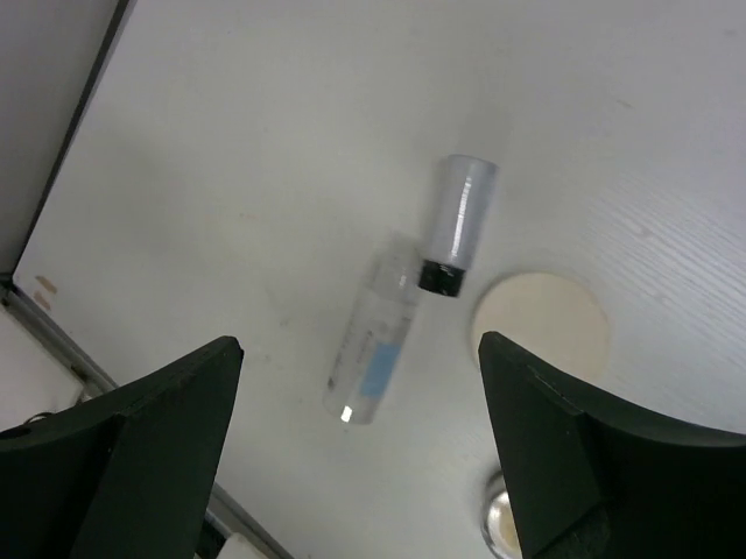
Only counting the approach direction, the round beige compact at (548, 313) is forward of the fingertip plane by 0.10 metres.
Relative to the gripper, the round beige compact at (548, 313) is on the right.
